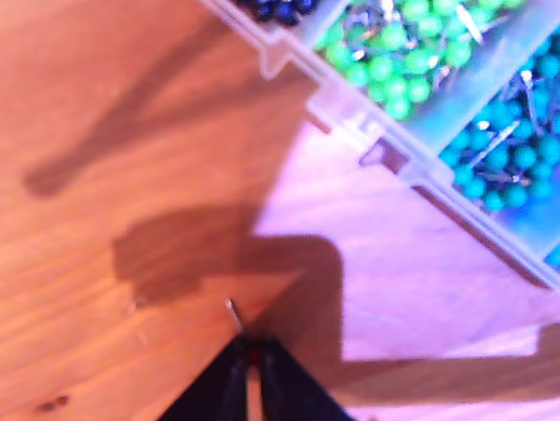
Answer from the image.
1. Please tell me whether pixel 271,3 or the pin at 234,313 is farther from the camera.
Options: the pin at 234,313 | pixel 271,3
the pin at 234,313
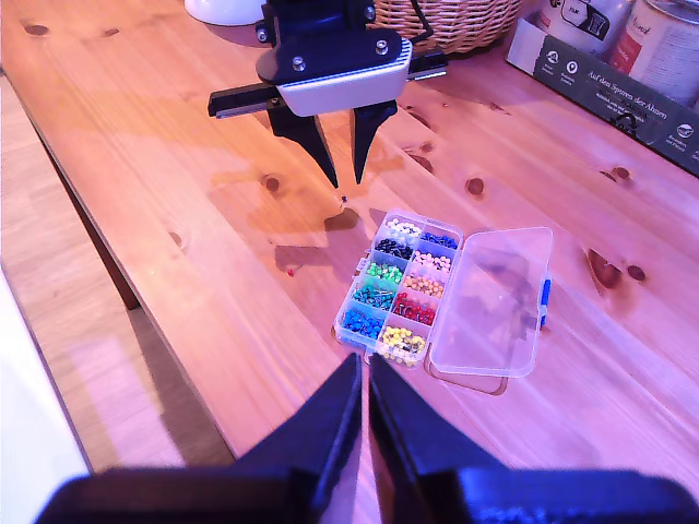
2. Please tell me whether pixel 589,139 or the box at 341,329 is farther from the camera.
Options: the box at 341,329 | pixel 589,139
pixel 589,139
